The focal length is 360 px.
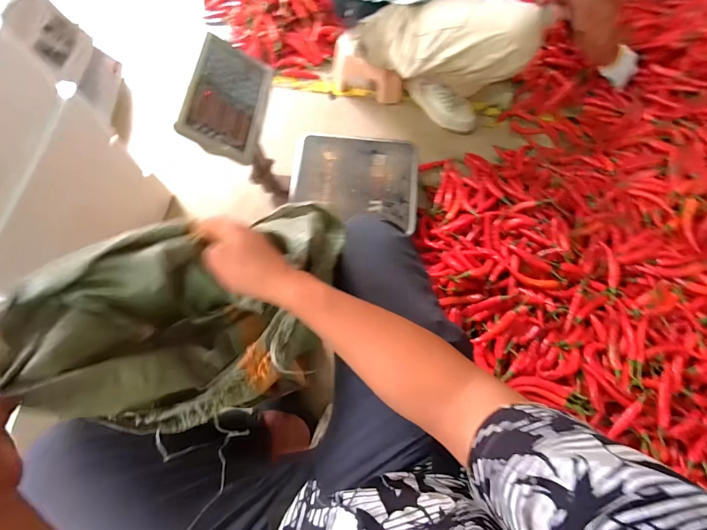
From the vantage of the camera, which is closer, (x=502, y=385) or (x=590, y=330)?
(x=502, y=385)

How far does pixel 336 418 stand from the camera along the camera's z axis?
0.50 m

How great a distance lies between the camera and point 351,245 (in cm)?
49.7

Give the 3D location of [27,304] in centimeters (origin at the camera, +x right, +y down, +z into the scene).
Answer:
(-31.7, 3.8, 35.0)

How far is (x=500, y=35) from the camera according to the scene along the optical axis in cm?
71.7

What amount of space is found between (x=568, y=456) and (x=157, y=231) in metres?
0.42

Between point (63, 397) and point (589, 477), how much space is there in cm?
43.6

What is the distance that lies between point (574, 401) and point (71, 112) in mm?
1153

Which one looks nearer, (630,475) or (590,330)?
(630,475)

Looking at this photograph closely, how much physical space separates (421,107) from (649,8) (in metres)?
0.77

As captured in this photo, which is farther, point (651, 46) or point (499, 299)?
point (651, 46)

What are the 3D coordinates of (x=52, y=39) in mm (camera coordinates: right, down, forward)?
(-833, -625, 995)

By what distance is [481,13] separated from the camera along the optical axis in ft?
2.50

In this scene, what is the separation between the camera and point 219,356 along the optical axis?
1.564 ft

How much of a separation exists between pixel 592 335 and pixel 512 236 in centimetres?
29.4

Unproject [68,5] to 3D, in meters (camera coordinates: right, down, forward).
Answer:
(-0.846, -0.771, 1.070)

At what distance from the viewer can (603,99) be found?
43.36 inches

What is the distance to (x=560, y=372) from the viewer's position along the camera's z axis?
2.568ft

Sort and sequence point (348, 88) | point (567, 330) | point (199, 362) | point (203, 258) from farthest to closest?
point (348, 88) > point (567, 330) > point (199, 362) > point (203, 258)

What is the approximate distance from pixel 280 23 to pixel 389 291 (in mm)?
1092

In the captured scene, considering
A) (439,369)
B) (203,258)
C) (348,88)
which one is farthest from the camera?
(348,88)

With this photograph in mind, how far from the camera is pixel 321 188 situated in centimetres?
97.7

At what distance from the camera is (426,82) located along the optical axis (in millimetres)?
1080
